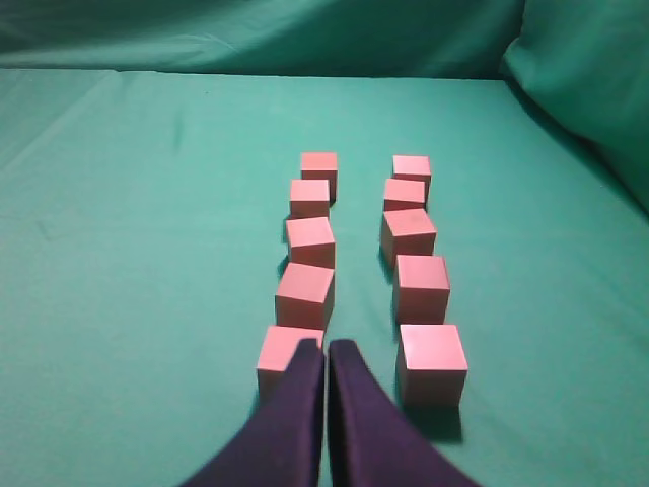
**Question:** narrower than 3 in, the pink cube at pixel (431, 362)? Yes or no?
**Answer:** yes

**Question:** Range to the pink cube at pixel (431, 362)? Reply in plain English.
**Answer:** The depth of the pink cube at pixel (431, 362) is 24.3 cm.

